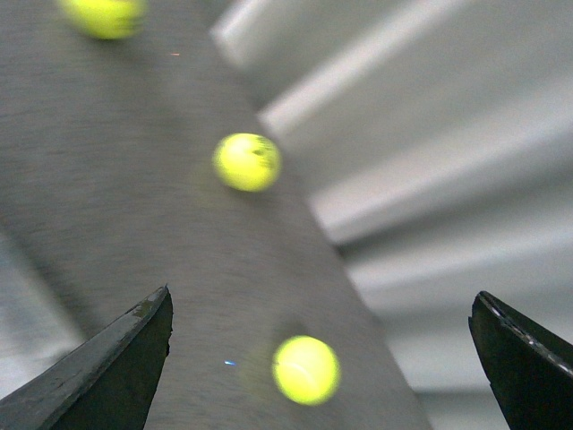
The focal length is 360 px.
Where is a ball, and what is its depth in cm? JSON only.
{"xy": [305, 363], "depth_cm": 35.9}
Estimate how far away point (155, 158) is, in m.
0.376
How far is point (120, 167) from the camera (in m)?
0.344
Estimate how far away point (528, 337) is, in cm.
7.8
